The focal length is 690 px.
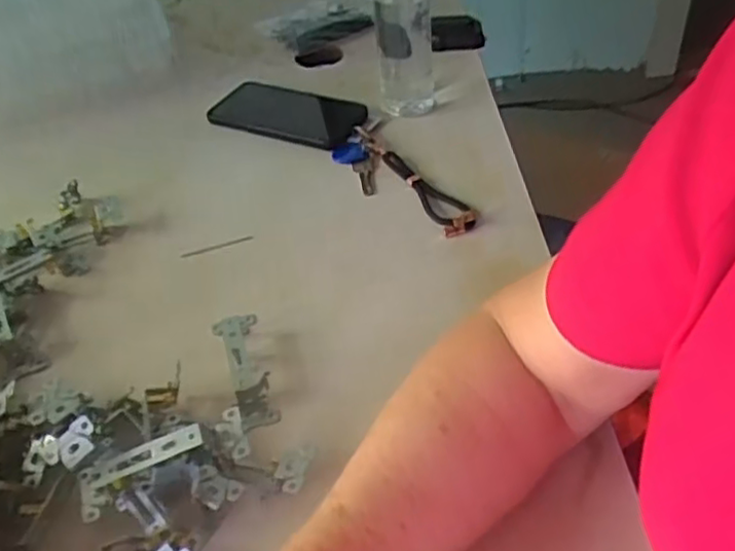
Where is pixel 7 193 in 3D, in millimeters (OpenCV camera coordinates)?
(-397, -90, 785)

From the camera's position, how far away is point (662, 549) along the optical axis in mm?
288

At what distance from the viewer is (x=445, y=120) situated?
73.0 centimetres

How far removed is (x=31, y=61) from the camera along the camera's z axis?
73.0 centimetres

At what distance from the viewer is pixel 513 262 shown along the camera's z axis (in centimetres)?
57.2

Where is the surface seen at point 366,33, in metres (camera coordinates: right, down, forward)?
(-0.001, -0.307, 0.874)

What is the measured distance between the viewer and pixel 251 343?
0.52 m

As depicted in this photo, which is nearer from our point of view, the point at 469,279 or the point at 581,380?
the point at 581,380

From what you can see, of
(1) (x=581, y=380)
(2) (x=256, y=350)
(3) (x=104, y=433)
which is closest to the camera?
(1) (x=581, y=380)

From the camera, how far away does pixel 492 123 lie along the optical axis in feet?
2.28

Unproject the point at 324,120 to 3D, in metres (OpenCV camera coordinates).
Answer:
(-0.043, -0.156, 0.697)

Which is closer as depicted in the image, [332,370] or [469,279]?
[332,370]

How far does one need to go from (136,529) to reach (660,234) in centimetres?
34.3

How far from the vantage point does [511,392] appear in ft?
1.24

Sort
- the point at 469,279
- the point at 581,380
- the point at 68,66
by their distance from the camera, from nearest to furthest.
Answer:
the point at 581,380
the point at 469,279
the point at 68,66

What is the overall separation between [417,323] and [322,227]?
0.461 feet

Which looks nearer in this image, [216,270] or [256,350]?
[256,350]

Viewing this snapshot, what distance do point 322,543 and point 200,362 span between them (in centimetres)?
23.4

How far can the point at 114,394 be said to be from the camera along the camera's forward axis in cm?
52.8

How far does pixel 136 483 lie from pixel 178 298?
0.18m

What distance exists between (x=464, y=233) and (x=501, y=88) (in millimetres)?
1756

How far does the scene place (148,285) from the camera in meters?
0.57

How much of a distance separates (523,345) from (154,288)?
321 millimetres
